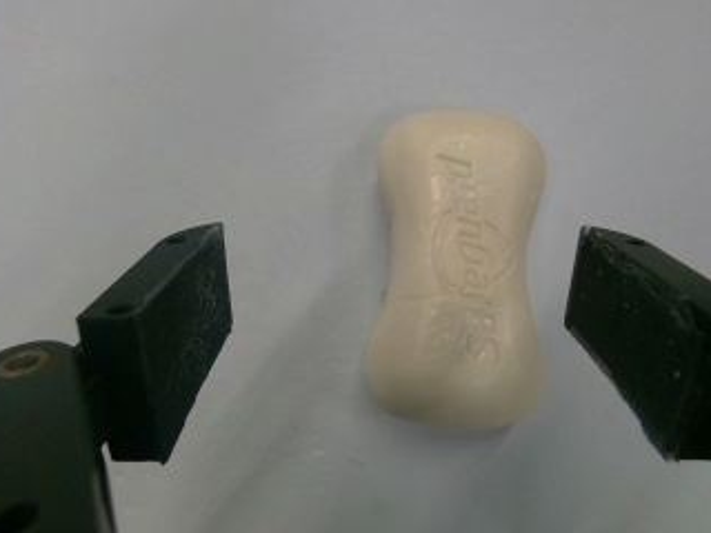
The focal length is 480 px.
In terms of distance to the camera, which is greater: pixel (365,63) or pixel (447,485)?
Pixel (365,63).

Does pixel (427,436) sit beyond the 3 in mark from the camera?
Yes.

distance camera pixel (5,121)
~6.8 in.

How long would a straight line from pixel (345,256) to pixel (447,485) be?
~3.2 in.

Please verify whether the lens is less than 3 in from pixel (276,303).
No.

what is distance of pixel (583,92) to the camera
~6.9 in.

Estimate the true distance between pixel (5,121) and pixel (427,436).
~7.2 in.

